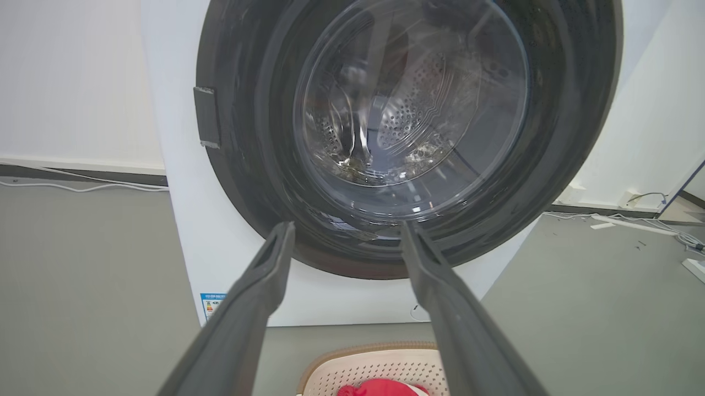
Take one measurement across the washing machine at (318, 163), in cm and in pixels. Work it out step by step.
Actual size ≈ 53.5 cm
Edge pixels: (164, 163), (581, 163)
Size in the image = 581 − 164 = 417 px
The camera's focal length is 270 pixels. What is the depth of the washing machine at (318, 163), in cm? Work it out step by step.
Depth = focal length × actual size ÷ size in the image = 270 × 53.5 ÷ 417 = 34.6 cm
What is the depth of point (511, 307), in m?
0.680
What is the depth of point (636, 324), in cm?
68.2
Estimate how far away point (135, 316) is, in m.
0.516
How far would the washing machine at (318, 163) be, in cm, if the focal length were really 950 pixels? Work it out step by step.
Depth = focal length × actual size ÷ size in the image = 950 × 53.5 ÷ 417 = 121.9 cm
